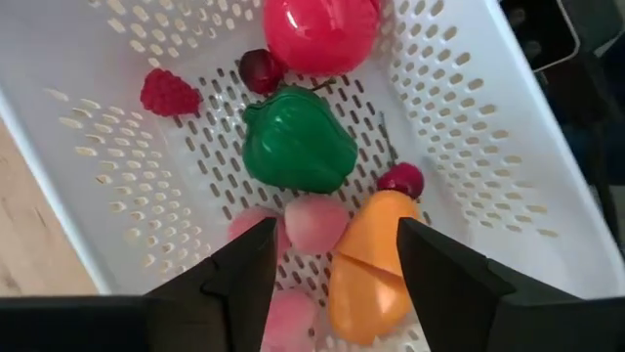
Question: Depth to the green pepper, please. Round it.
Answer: 14 centimeters

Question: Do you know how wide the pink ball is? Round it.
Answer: 3 centimeters

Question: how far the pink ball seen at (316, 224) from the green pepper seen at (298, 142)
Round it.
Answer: 4 centimeters

